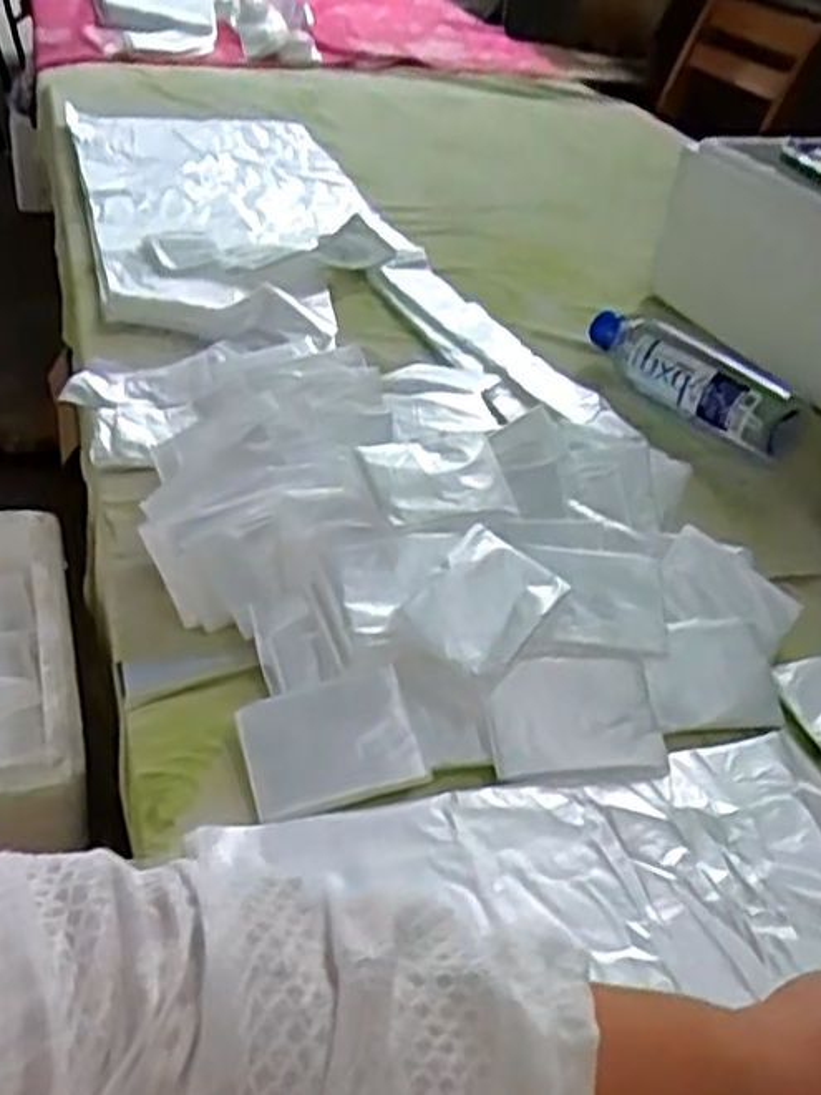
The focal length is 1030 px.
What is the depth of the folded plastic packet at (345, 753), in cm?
51.2
